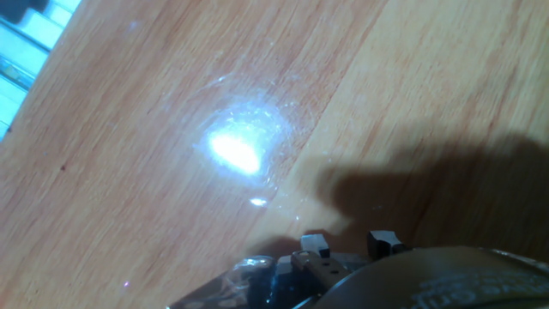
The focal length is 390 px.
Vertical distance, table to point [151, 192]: 0 inches
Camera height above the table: 9 inches
